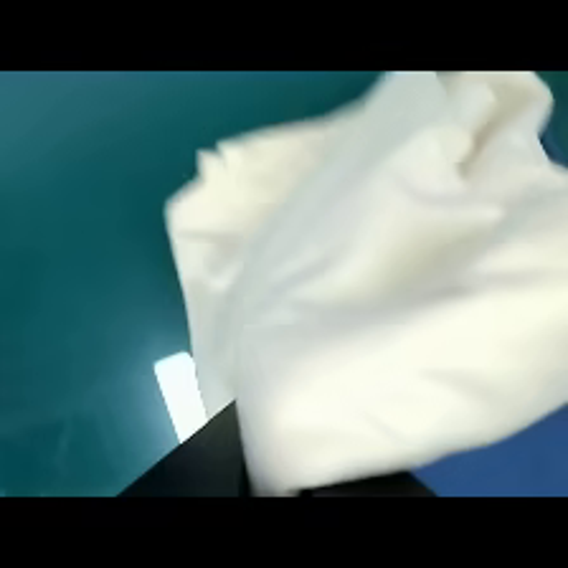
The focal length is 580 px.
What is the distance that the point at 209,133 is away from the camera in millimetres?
402

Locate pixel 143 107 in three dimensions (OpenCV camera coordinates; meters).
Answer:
(-0.074, -0.148, 0.415)

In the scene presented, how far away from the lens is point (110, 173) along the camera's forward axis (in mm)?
420

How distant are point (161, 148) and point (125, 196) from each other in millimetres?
42

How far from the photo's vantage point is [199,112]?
40.4cm

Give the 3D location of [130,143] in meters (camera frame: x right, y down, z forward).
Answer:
(-0.083, -0.124, 0.417)

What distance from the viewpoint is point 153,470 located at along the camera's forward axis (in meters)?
0.11

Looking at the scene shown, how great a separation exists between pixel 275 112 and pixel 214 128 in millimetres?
43

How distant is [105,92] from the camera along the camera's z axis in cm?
42.3

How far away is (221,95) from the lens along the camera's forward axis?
40.1cm

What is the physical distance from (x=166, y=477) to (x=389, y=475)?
0.140 feet

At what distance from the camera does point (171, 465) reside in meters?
0.12

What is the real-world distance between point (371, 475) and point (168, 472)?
0.04m

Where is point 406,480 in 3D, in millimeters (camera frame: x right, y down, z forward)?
(30, 31, 109)

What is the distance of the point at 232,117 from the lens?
39.9cm

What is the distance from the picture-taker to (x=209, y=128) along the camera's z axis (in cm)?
40.3
